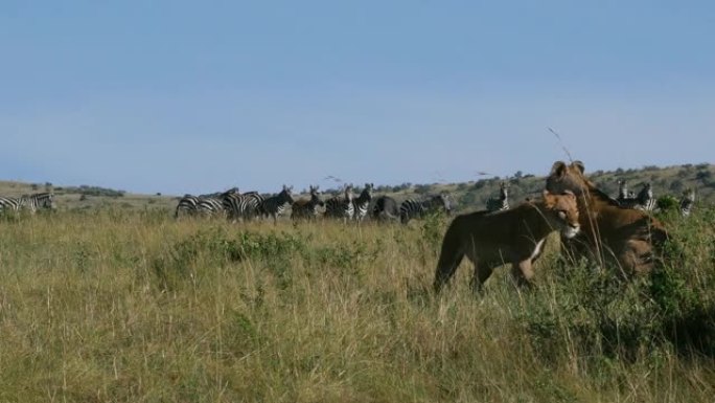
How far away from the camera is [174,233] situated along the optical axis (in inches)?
569

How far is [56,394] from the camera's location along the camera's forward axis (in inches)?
240

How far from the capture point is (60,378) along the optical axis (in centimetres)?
623

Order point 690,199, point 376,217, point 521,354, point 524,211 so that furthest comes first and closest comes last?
point 376,217 → point 690,199 → point 524,211 → point 521,354

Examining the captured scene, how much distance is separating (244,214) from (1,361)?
2698 centimetres

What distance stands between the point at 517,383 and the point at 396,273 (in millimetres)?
3792

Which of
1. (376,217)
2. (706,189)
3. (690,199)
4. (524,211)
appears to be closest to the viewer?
(524,211)

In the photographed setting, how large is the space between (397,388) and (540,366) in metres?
0.90

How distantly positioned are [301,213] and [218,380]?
86.6 ft

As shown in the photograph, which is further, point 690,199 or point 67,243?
point 690,199

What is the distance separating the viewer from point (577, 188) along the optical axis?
10281mm

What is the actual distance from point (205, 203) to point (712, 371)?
28.5 m

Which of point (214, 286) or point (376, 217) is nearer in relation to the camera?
point (214, 286)

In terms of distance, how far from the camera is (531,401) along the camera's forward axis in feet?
18.5

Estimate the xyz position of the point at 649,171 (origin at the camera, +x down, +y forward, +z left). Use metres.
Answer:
(-1.56, 55.81, -14.99)

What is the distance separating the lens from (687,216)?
385 inches

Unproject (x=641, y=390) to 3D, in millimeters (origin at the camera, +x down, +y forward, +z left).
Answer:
(1004, 5773, -1506)

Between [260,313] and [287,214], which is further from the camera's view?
[287,214]

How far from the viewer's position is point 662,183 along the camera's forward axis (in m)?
46.8

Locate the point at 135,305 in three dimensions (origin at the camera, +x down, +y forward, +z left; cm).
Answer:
(78, 825, 168)

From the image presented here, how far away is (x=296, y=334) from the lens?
691cm

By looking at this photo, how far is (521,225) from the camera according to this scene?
32.7 feet

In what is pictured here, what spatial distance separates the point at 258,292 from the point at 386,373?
1.97 metres
